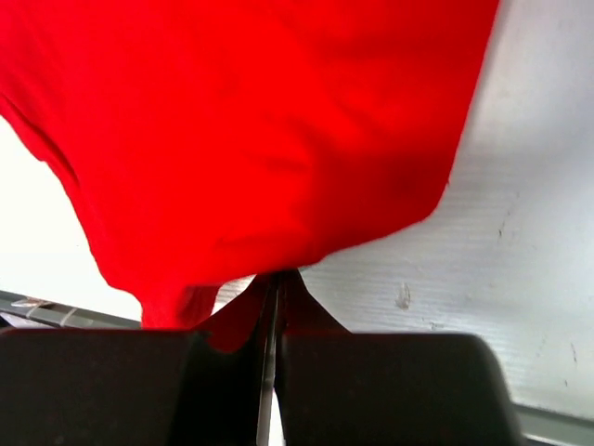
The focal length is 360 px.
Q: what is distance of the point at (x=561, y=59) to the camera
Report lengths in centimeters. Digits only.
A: 7.3
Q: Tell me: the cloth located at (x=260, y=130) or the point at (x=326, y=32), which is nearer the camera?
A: point at (x=326, y=32)
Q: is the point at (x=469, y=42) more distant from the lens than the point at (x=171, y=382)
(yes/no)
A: Yes.
